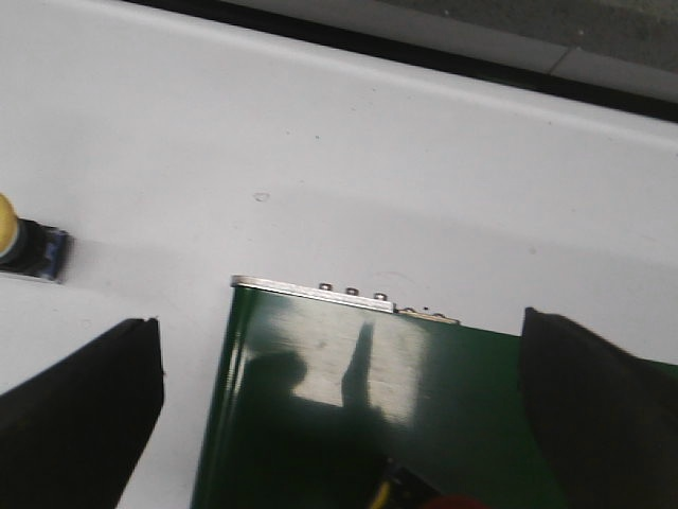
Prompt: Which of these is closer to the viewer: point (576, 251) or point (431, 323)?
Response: Point (431, 323).

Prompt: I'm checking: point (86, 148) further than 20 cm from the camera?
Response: Yes.

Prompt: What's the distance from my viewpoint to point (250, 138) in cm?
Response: 34.2 cm.

